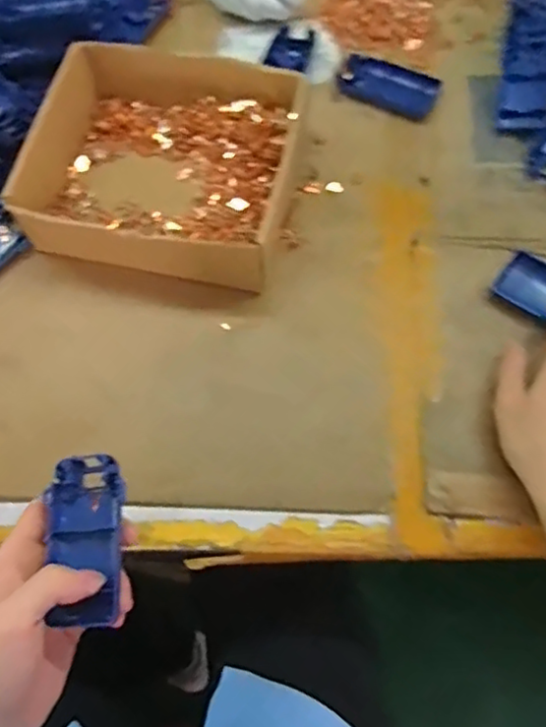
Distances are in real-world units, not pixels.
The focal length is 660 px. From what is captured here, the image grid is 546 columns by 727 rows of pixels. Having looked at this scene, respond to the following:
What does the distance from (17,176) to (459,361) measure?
379 mm

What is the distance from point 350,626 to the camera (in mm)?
1213

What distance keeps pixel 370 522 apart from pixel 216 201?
0.995ft

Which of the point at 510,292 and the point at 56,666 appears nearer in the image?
the point at 56,666

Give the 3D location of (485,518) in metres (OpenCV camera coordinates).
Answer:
(0.150, 0.110, 0.469)

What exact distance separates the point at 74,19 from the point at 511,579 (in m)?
1.035

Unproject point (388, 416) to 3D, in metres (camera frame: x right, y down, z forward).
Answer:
(0.088, 0.041, 0.508)

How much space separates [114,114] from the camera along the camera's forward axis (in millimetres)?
620

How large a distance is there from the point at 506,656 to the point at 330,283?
812 mm

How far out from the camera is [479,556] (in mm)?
476

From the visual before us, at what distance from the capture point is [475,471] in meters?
0.489

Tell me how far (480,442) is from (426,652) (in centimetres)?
78.7

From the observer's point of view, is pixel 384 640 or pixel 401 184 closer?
pixel 401 184

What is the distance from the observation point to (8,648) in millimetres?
324

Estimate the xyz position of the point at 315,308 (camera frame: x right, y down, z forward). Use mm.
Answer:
(35, -45, 551)

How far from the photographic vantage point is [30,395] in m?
0.548

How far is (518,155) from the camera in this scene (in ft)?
1.957

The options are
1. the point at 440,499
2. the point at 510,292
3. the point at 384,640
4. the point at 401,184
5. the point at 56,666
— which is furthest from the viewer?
the point at 384,640

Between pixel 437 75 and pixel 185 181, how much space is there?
0.835ft

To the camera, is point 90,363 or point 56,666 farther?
point 90,363

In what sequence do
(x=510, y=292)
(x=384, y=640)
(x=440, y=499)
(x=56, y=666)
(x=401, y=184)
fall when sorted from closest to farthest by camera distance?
(x=56, y=666) → (x=440, y=499) → (x=510, y=292) → (x=401, y=184) → (x=384, y=640)

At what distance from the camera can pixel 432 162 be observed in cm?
59.7

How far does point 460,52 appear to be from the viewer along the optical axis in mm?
637
